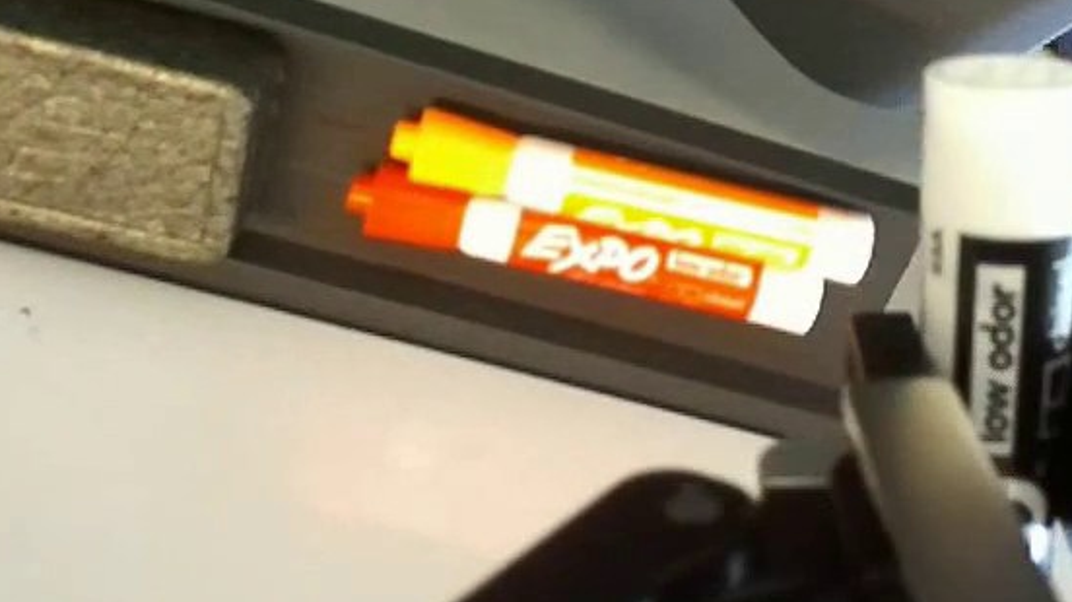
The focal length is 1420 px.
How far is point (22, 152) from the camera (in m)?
0.320
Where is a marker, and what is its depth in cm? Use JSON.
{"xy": [461, 154], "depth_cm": 34.1}
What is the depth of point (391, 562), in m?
0.301
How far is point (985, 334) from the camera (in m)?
0.148
